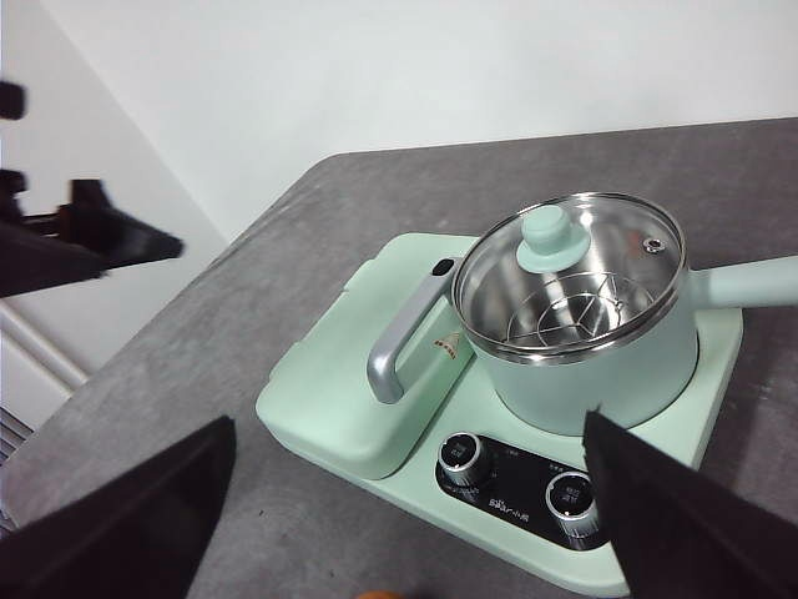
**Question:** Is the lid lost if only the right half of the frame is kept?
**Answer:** no

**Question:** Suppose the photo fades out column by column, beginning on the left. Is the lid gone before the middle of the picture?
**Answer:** no

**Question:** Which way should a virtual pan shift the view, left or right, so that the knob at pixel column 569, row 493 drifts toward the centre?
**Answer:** right

